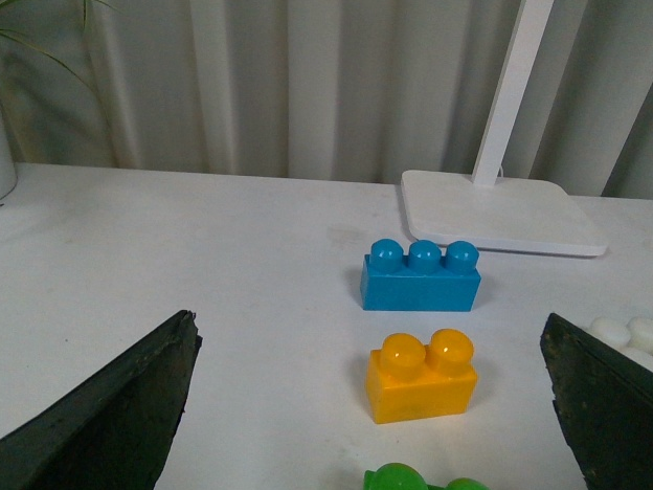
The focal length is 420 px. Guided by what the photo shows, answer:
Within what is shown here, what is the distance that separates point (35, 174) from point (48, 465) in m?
0.631

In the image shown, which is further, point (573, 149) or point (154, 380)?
point (573, 149)

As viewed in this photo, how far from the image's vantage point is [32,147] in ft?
2.119

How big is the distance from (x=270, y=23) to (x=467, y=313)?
1.517 ft

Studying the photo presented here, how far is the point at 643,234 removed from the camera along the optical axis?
0.512 m

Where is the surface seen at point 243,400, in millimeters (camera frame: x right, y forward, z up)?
(-57, 286, -107)

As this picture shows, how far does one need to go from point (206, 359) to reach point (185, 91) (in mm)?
446

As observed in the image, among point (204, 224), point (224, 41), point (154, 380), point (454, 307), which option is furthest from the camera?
point (224, 41)

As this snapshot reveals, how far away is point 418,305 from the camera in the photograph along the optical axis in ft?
1.201

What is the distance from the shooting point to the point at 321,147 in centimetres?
62.3

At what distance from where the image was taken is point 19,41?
55.5 cm

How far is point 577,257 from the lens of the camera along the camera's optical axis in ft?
1.514

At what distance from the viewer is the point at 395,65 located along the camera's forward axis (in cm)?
58.8

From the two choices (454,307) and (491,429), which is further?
(454,307)

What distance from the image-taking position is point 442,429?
10.76 inches

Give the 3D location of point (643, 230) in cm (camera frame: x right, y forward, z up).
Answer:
(39.7, 51.9, 1.8)

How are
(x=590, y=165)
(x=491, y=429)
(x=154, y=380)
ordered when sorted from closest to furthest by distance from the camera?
(x=154, y=380) < (x=491, y=429) < (x=590, y=165)

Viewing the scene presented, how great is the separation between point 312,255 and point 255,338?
0.127 meters

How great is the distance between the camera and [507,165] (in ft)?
2.067

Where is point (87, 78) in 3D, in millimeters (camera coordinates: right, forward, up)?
(-348, 604, 243)

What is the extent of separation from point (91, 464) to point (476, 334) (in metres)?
0.332

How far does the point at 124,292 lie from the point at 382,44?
460 mm

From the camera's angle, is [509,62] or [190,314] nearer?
[190,314]
